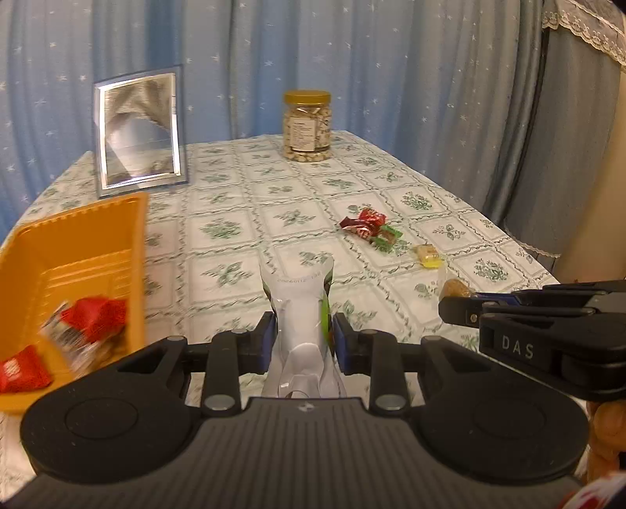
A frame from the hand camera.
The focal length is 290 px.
Query: From this vantage point, how far off is the yellow candy at pixel [429, 254]?
Result: 0.322 metres.
Query: From this vantage point, how far off is the green-wrapped candy at pixel [387, 236]?
Result: 0.347 metres.
Query: From this vantage point, how far off is the orange basket at pixel [90, 250]?
Result: 0.302 metres.
Query: From this vantage point, how far off is the spot at pixel [58, 313]?
Result: 0.205 metres.
